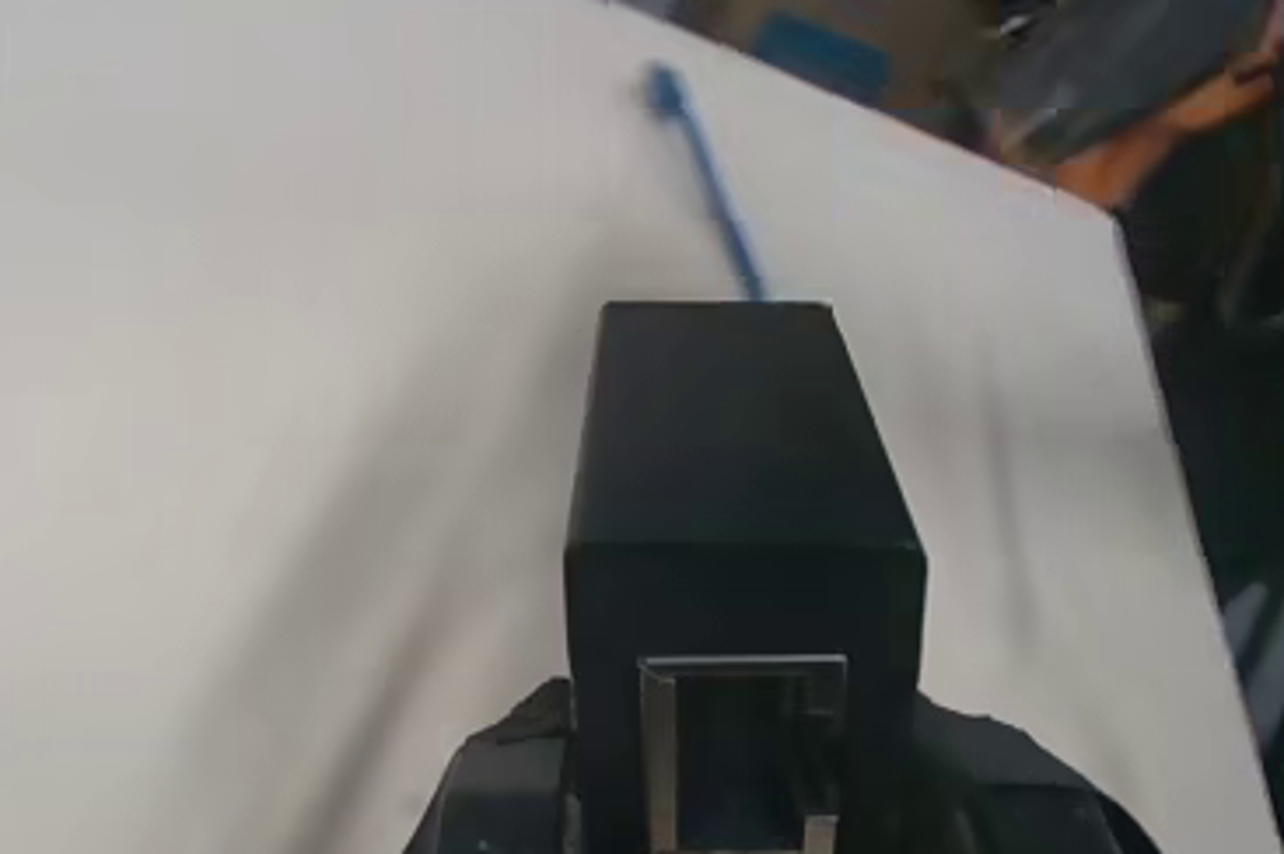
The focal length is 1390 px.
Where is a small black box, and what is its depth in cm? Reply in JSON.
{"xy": [743, 568], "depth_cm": 7.5}
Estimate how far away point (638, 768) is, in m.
0.079
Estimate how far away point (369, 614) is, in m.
0.244
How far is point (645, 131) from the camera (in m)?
0.478
